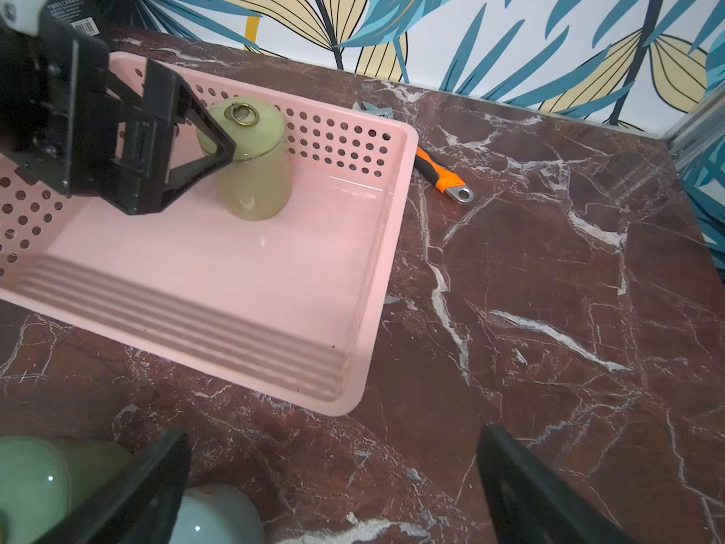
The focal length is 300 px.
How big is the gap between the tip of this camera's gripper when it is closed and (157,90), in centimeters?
16.2

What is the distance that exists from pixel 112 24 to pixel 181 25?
0.365 ft

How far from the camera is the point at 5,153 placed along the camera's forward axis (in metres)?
0.130

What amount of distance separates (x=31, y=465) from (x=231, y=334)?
0.143 m

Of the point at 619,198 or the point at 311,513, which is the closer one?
the point at 311,513

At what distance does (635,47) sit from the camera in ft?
1.443

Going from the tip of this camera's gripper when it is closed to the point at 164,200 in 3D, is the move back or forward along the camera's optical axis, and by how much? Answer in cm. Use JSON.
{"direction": "forward", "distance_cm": 6.3}

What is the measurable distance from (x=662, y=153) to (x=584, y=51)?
0.174m

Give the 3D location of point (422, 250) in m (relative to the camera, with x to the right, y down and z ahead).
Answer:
(0.064, -0.022, 0.341)

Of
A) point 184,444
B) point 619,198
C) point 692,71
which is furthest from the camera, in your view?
point 692,71

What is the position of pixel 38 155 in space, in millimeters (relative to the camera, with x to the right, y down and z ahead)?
(-154, -52, 129)

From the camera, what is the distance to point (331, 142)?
0.330 meters

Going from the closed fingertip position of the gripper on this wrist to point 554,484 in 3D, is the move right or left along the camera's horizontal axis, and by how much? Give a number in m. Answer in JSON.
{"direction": "right", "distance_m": 0.052}

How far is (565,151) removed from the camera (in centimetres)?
44.8

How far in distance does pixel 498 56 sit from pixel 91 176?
530 mm

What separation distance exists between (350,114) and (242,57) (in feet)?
0.948

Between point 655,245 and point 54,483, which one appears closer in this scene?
point 54,483

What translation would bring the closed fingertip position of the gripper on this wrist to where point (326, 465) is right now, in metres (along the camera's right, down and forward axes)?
(-0.020, 0.091, 0.143)

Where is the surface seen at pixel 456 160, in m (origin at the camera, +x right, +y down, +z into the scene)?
(0.120, -0.137, 0.413)

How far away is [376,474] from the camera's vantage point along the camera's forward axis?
24.1cm

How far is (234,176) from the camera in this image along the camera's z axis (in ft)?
0.883

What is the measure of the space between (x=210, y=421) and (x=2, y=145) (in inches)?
8.14

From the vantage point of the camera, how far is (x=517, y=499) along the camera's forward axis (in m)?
0.083

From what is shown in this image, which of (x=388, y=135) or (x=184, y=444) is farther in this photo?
(x=388, y=135)

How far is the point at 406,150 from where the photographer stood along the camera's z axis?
28.7 cm

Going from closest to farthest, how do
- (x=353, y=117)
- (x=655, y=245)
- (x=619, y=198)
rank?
(x=353, y=117) < (x=655, y=245) < (x=619, y=198)

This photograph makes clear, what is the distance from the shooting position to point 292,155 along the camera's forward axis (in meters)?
0.353
